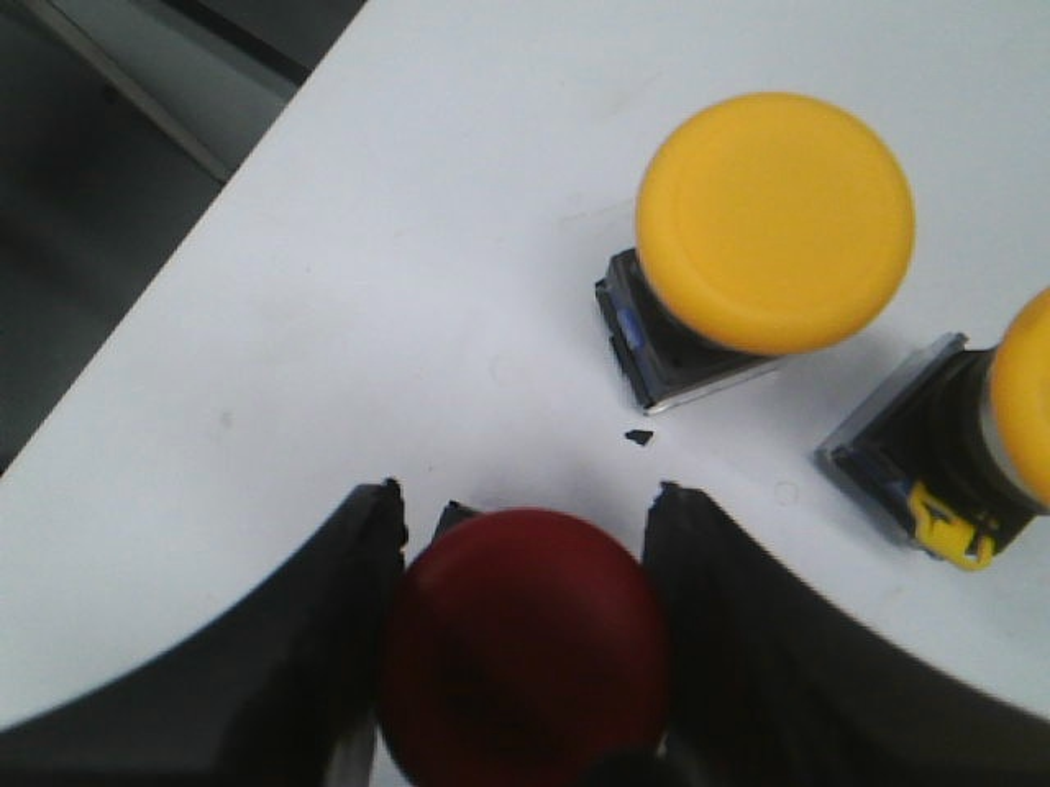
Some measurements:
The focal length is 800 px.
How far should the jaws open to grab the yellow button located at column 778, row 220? about 4 cm
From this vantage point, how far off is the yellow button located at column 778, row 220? about 11 cm
